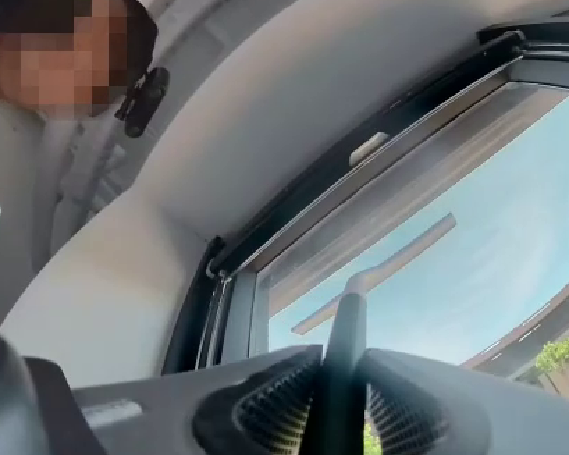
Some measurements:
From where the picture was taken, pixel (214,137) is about 419 millimetres away.
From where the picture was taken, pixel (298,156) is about 437 millimetres away.
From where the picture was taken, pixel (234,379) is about 69 millimetres away.
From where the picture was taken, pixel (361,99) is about 371 millimetres away.
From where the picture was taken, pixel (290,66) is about 349 millimetres away.
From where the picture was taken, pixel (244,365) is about 80 millimetres away.
